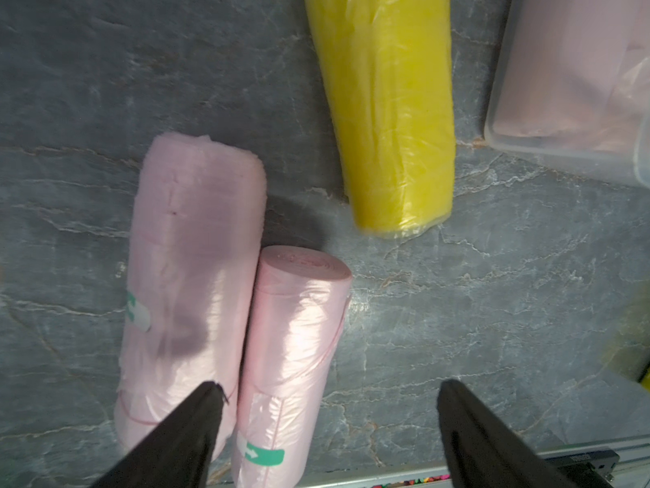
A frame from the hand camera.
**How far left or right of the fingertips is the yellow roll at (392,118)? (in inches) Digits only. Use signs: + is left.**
-1.0

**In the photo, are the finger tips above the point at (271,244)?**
no

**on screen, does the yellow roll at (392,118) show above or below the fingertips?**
above

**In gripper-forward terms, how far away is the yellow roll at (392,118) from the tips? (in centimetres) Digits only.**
5.3

